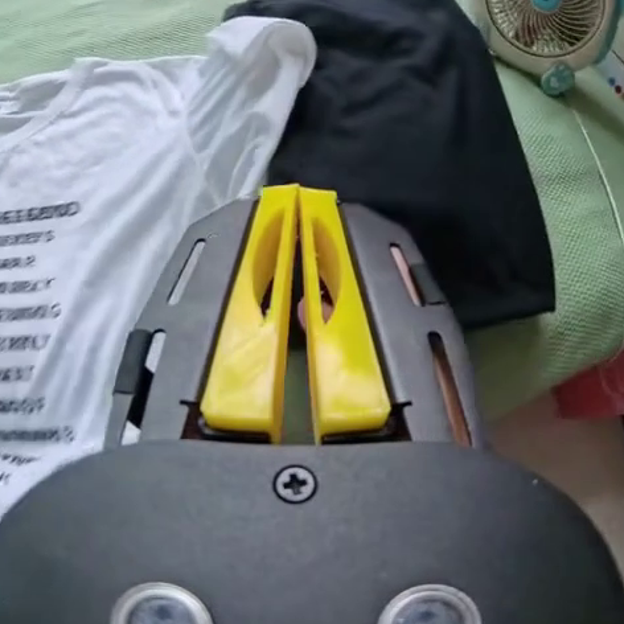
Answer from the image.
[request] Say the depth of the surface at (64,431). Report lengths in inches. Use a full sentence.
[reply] The camera is separated from the surface at (64,431) by 10.7 in.
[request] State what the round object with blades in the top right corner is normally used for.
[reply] It is normally used to blow air and keep people cool.
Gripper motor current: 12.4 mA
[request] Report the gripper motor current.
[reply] The gripper motor current is 12.4 mA.
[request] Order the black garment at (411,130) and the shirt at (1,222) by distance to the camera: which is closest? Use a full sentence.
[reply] In the comparison between the black garment at (411,130) and the shirt at (1,222), the closer to the camera is the black garment.
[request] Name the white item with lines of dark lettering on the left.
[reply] A white T-shirt
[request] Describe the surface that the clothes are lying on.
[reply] A light green textured fabric surface
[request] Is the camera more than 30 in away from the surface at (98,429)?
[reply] no
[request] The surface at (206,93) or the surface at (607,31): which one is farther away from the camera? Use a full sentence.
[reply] Of the two, the surface at (206,93) and the surface at (607,31), the farther is the surface at (607,31).
